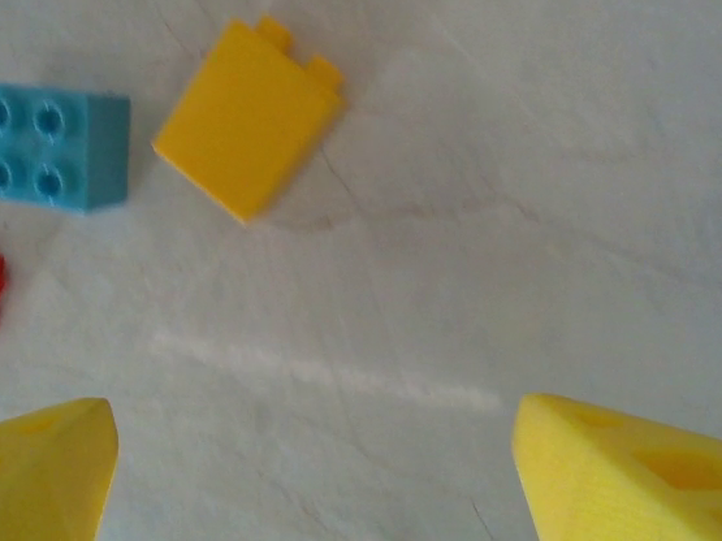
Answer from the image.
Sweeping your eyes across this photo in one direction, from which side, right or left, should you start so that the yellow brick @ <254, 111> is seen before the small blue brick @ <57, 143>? Right.
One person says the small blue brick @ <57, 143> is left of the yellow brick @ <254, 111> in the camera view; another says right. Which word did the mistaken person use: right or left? Right.
